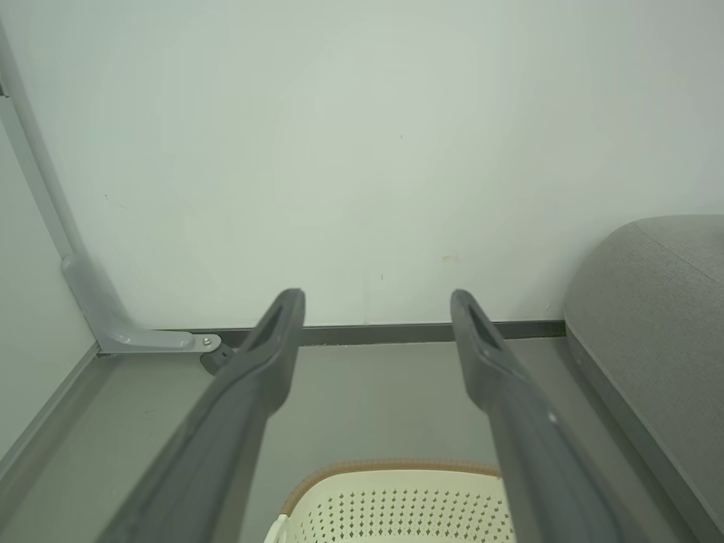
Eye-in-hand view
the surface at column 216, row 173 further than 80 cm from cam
No.
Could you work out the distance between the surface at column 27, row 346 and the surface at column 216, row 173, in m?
Roughly 0.371 m.
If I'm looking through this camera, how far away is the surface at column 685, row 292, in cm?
Roughly 47.1 cm.
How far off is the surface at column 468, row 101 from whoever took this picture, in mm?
Roughly 549 mm.
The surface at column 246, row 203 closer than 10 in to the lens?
No.
